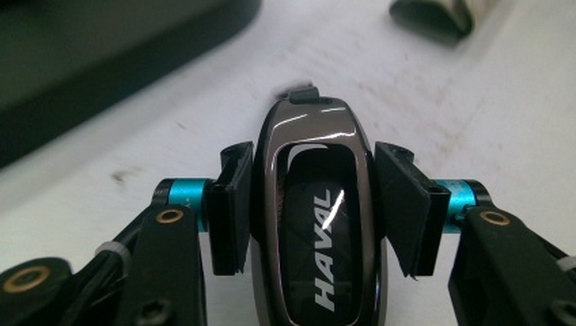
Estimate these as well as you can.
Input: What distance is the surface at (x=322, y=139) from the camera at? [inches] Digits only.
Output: 4.1
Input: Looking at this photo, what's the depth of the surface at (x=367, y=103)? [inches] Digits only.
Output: 7.1
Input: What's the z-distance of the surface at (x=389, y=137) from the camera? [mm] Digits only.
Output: 168
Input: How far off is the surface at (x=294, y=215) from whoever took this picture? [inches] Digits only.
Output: 3.7
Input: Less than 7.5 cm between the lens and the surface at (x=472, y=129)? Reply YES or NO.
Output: NO.
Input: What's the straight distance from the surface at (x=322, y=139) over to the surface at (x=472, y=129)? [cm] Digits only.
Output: 12.1
